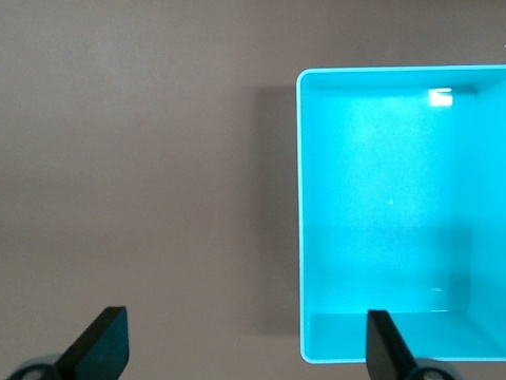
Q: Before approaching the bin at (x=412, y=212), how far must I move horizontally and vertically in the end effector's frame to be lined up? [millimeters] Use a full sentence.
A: Aligning the claw with the bin at (x=412, y=212) in the end effector's frame takes 190 millimetres to the right and 38 millimetres down.
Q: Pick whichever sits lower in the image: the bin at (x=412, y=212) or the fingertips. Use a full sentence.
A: In the image, the fingertips appear lower than the bin at (x=412, y=212).
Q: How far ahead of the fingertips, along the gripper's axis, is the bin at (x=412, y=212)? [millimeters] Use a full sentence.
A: Depth-wise, along the approach, the bin at (x=412, y=212) lies in front of the fingers by 364 millimetres.
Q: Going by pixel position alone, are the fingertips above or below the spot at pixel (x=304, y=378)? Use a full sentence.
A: The fingertips appear above the spot at pixel (x=304, y=378) in the picture.
